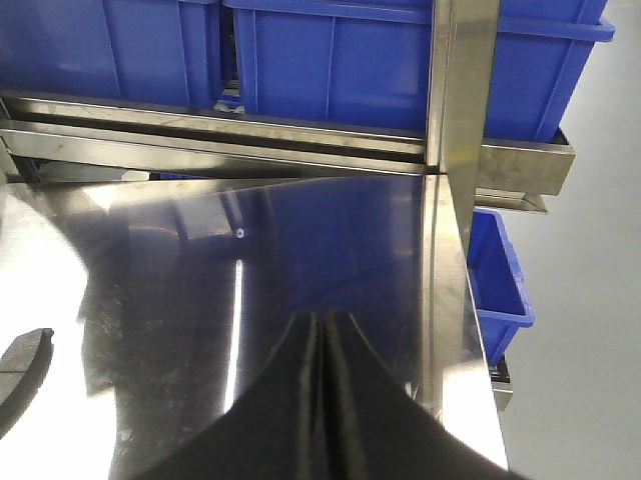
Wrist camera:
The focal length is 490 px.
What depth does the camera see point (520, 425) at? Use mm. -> approximately 1160 mm
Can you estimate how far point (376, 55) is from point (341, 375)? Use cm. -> approximately 60.5 cm
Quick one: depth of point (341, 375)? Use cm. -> approximately 8.7 cm
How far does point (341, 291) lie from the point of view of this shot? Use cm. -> approximately 47.2 cm
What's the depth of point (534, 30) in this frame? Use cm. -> approximately 58.3 cm
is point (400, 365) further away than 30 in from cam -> no
